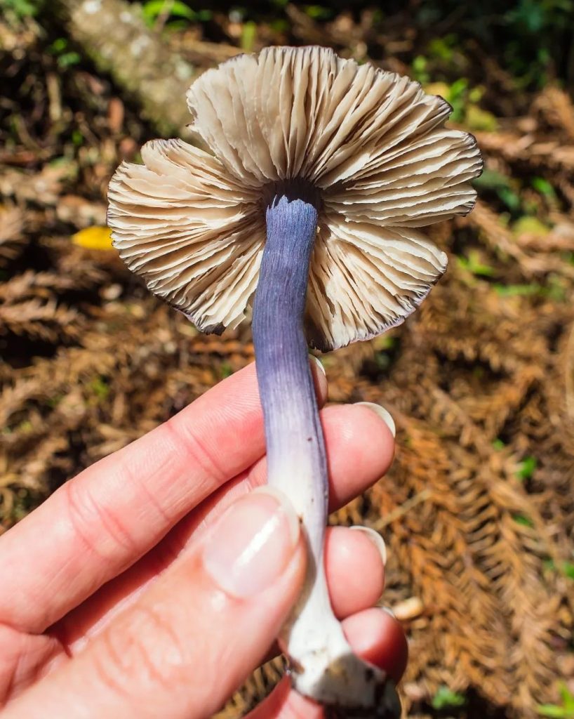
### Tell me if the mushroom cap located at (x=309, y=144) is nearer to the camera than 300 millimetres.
Yes

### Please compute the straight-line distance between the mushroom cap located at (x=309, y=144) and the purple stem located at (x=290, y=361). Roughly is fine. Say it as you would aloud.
Thirty-four millimetres

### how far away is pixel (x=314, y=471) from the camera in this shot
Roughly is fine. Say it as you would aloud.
One hundred twenty-seven millimetres

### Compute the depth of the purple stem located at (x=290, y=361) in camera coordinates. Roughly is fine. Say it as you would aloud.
One hundred thirty-one millimetres

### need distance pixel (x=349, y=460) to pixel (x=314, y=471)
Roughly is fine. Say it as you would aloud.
Twenty-two millimetres

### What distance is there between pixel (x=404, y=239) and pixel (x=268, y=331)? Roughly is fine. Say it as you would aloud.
Twenty-nine millimetres

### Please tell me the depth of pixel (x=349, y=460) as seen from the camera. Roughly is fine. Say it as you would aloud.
One hundred forty-nine millimetres

